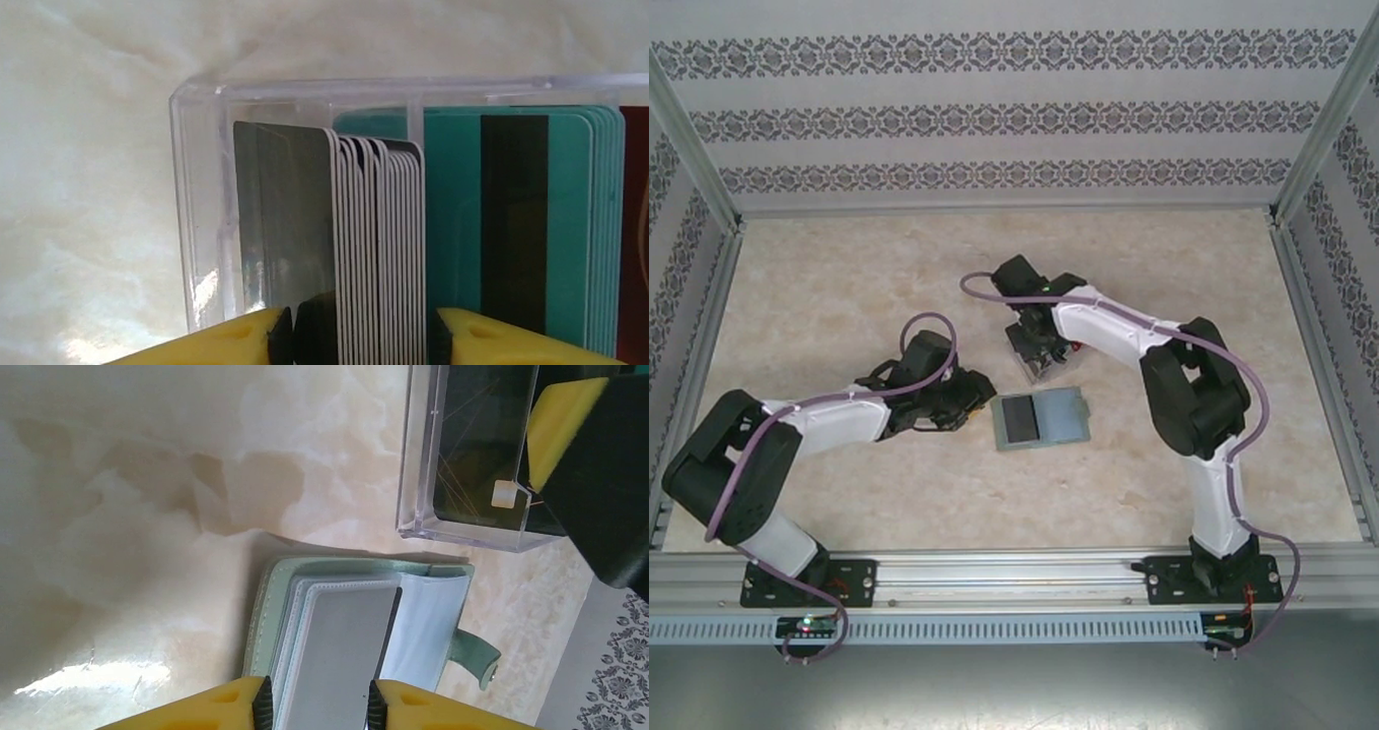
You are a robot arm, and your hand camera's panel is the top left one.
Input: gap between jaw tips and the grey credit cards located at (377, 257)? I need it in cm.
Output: approximately 2.6 centimetres
